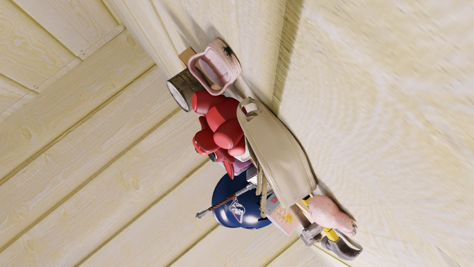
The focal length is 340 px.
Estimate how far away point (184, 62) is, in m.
0.88
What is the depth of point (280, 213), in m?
1.00
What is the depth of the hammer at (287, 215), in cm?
88.6
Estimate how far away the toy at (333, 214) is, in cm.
69.6
